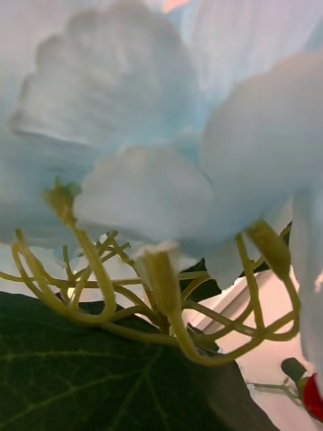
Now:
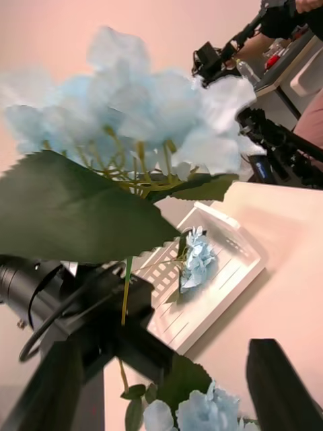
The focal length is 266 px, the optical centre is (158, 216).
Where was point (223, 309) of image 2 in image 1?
[232, 297]
